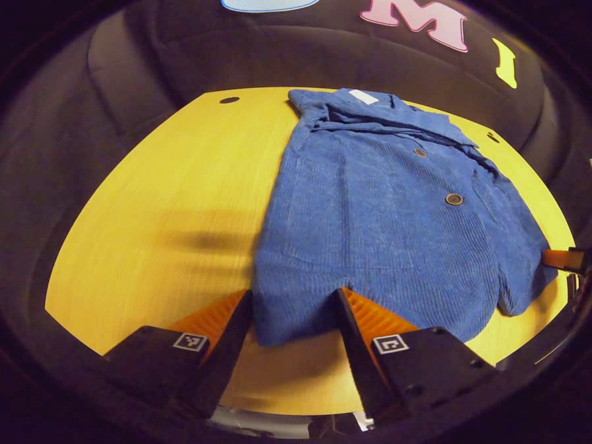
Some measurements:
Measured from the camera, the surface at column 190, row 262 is 18.1 centimeters away.
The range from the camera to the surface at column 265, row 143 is 29.7 centimeters.
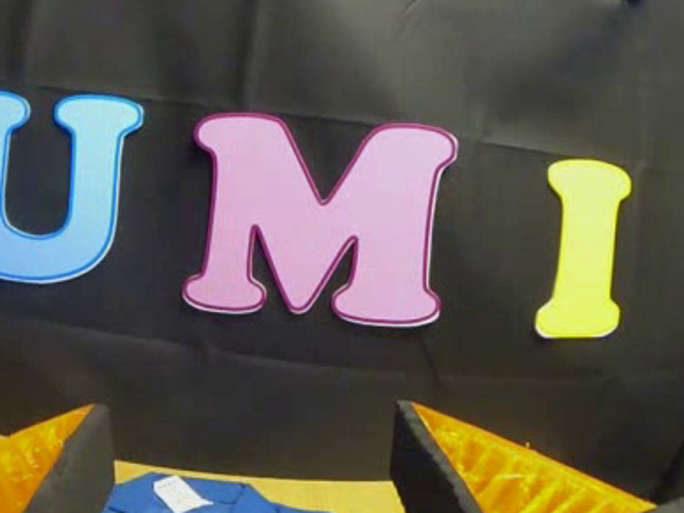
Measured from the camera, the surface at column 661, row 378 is 90.2 centimeters away.
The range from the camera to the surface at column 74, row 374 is 75.5 centimeters.
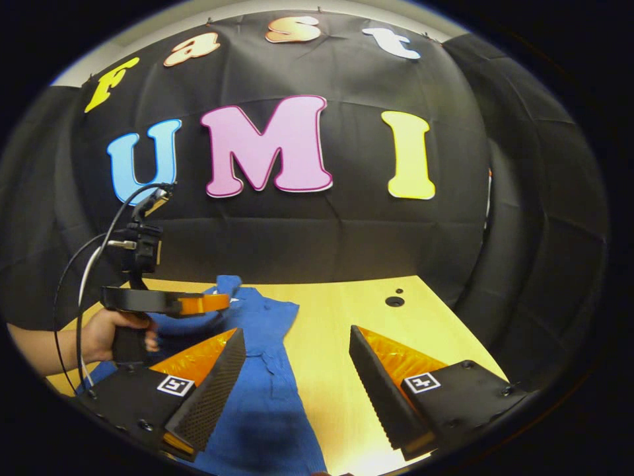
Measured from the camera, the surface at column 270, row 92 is 45.7 centimeters away.
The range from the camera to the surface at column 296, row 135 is 49.8 centimeters.
